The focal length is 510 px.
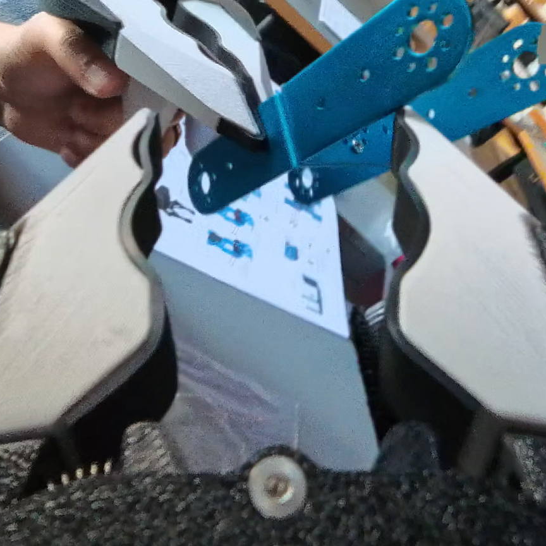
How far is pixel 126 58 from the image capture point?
168mm

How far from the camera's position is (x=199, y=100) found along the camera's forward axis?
0.518 ft

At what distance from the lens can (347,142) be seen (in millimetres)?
164

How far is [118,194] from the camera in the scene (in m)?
0.098

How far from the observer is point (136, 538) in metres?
0.055

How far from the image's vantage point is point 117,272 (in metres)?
0.084

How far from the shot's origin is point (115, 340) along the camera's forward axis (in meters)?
0.075
